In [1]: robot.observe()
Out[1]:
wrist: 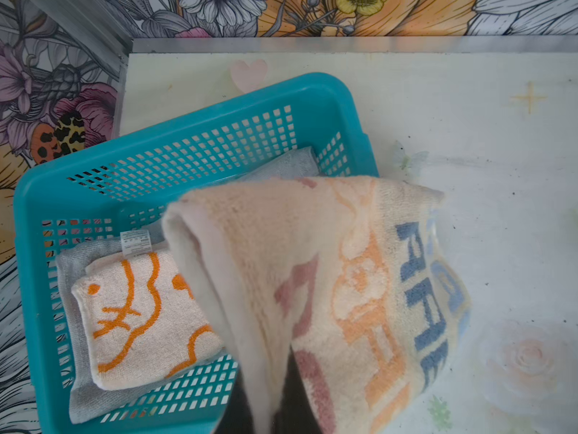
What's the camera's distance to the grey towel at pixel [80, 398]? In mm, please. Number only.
222
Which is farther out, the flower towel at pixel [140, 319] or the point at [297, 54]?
point at [297, 54]
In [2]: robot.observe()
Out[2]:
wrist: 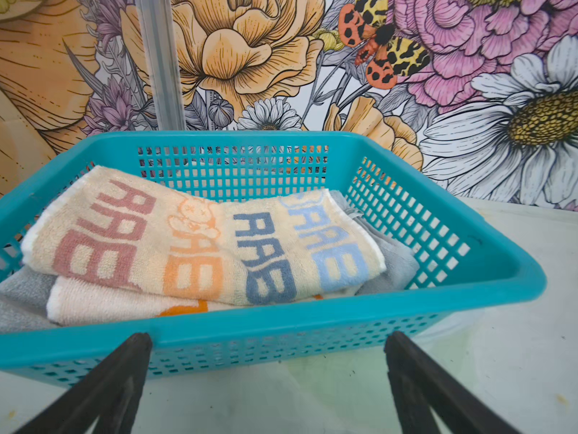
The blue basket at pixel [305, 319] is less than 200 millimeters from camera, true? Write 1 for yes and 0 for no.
1
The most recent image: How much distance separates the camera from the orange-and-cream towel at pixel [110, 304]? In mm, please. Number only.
134
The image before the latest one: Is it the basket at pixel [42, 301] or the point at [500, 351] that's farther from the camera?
point at [500, 351]
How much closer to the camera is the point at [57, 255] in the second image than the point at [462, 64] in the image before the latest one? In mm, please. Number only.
173
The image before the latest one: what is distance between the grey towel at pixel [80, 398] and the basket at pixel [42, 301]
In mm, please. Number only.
97
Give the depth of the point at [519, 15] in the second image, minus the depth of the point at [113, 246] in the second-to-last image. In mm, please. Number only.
91
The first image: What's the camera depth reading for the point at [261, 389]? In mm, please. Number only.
65
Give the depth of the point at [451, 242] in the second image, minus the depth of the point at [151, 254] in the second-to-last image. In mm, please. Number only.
-51
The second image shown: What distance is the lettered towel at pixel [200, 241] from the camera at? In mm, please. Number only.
215
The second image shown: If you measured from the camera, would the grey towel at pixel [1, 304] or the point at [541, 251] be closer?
grey towel at pixel [1, 304]
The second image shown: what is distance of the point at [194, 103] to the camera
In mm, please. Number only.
452
